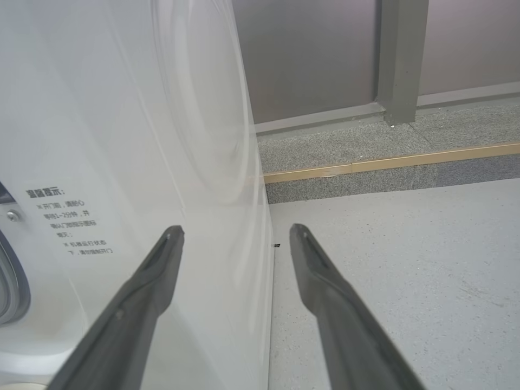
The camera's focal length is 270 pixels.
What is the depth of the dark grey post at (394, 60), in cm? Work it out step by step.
Physical span ≈ 12.4 cm
Edge pixels: (379, 60), (421, 62)
Span in the image = sqrt((421 - 379)^2 + (62 - 60)^2) = 42 px
Depth = focal length * physical span / span in the image = 270 * 12.4 / 42 = 79.7 cm
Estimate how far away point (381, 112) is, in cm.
94.2
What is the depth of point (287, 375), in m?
0.47
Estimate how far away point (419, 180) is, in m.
0.79
